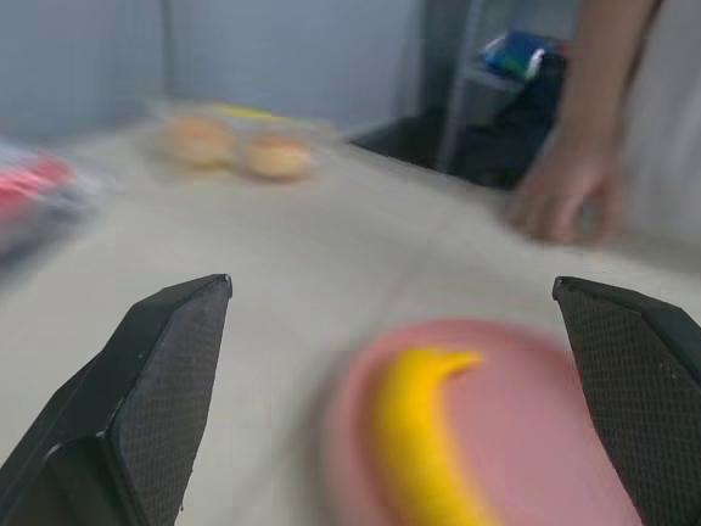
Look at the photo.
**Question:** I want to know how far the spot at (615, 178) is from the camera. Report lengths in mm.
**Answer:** About 489 mm.

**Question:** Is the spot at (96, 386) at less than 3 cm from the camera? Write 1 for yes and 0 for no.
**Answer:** 0

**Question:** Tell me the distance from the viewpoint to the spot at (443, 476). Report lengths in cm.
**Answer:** 22.0 cm, roughly.

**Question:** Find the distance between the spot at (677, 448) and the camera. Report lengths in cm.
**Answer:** Depth: 6.7 cm.

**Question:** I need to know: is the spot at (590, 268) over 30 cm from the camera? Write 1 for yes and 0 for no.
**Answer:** 1

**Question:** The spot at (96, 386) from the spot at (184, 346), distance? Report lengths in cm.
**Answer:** Approximately 1.6 cm.

